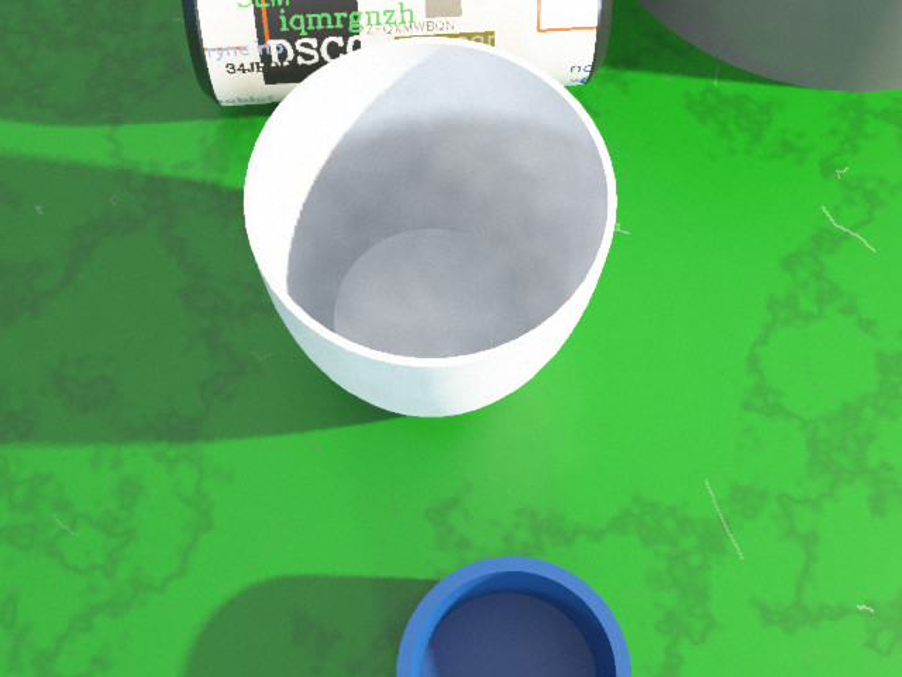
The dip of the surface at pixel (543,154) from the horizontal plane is 84°.
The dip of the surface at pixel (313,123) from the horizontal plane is 88°.
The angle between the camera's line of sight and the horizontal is 68°.
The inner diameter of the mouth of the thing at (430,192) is 3 inches.
